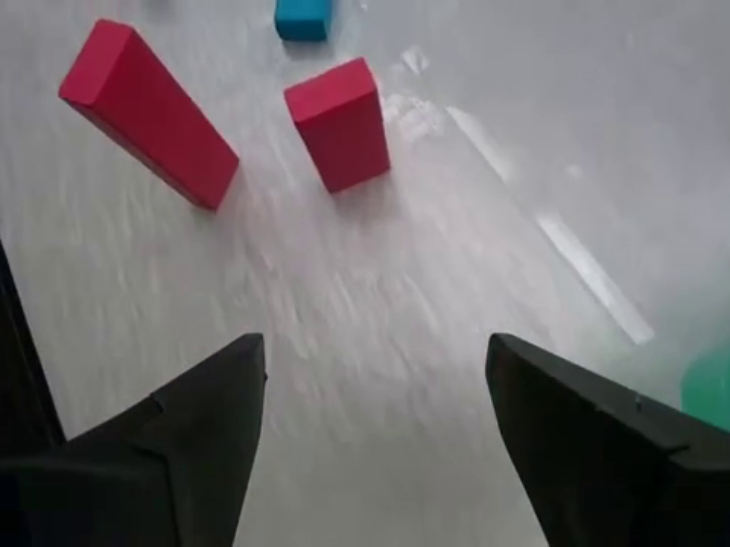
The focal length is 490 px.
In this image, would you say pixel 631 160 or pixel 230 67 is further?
pixel 230 67

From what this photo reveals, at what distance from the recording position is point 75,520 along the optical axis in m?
0.041

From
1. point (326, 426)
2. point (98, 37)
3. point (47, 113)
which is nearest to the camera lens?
point (98, 37)

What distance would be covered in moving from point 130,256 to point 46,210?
58mm

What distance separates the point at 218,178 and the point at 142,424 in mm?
175

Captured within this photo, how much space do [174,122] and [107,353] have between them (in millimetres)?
115

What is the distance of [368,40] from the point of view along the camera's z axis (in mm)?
243

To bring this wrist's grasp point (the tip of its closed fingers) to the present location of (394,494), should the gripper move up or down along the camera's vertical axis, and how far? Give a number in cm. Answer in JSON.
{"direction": "down", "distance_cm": 6.8}

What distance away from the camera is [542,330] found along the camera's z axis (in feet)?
0.658

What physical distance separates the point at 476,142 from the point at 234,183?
11.4cm

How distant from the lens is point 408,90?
0.768ft

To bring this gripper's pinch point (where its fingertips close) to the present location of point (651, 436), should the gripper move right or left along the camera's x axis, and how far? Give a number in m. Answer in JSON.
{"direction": "right", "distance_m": 0.032}

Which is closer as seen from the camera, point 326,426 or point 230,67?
point 326,426

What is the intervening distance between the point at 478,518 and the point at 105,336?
18.1cm

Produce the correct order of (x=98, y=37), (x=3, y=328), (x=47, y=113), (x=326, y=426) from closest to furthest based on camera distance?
(x=98, y=37), (x=326, y=426), (x=3, y=328), (x=47, y=113)

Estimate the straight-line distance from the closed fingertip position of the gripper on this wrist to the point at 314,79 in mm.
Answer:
107

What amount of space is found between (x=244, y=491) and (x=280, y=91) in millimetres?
203

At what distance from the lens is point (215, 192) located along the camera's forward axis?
0.736 feet

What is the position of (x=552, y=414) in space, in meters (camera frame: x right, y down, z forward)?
(0.031, 0.023, 0.082)

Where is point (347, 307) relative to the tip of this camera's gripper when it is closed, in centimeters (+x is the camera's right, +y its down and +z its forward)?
(-1.2, -0.4, 10.4)

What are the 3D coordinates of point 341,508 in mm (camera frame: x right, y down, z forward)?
(-10, 94, 195)

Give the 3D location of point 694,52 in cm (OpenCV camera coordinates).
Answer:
(14.1, -9.5, 21.9)

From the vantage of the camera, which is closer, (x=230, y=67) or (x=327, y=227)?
(x=327, y=227)

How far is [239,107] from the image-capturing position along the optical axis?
0.244 metres

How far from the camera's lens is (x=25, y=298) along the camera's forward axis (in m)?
0.234

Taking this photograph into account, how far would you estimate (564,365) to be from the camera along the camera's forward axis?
90 millimetres

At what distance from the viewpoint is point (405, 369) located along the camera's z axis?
0.670ft
